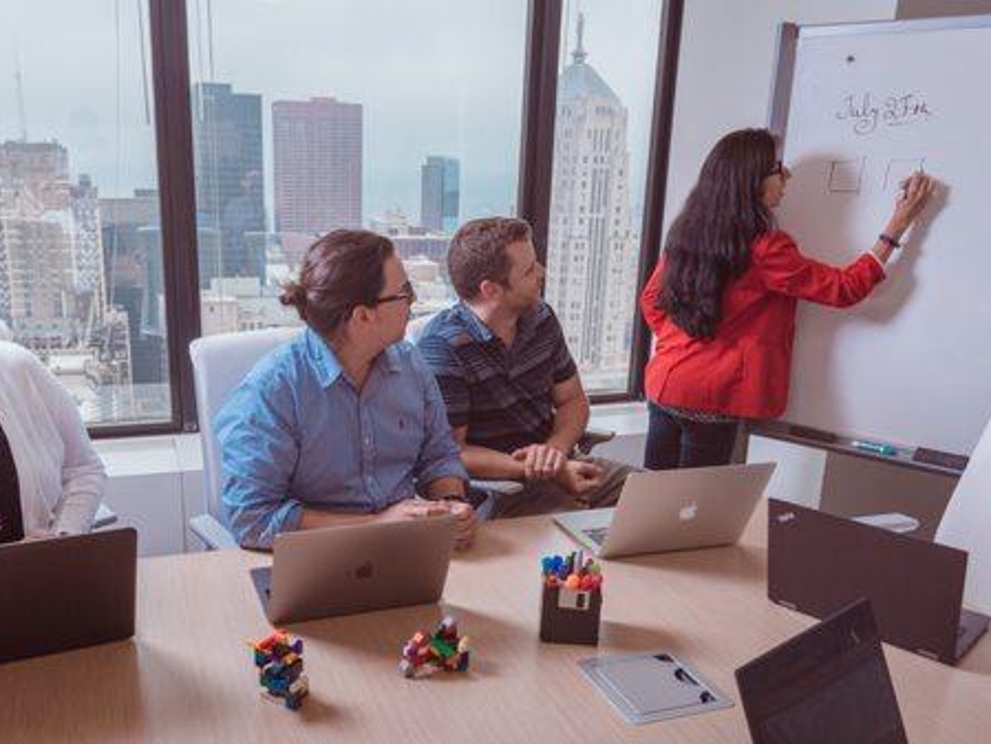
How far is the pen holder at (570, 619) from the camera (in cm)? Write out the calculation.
Edges: (539, 615), (600, 615)
Actual size ≈ 8.8 cm
Size in pixels = 600 - 539 = 61 px
Focal length ≈ 850 px
Depth = focal length * actual size / size in pixels = 850 * 8.8 / 61 = 122.6 cm
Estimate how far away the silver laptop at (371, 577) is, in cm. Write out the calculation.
Edges: (265, 579), (454, 549)
Actual size ≈ 27.7 cm
Size in pixels = sqrt((454 - 265)^2 + (579 - 549)^2) = 191 px
Depth = focal length * actual size / size in pixels = 850 * 27.7 / 191 = 123.3 cm
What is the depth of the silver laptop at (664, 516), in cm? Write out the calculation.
Edges: (553, 519), (765, 498)
Actual size ≈ 37.2 cm
Size in pixels = sqrt((765 - 553)^2 + (519 - 498)^2) = 213 px
Depth = focal length * actual size / size in pixels = 850 * 37.2 / 213 = 148.5 cm
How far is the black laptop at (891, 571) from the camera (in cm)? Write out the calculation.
Edges: (767, 544), (989, 619)
Actual size ≈ 34.2 cm
Size in pixels = sqrt((989 - 767)^2 + (619 - 544)^2) = 234 px
Depth = focal length * actual size / size in pixels = 850 * 34.2 / 234 = 124.2 cm
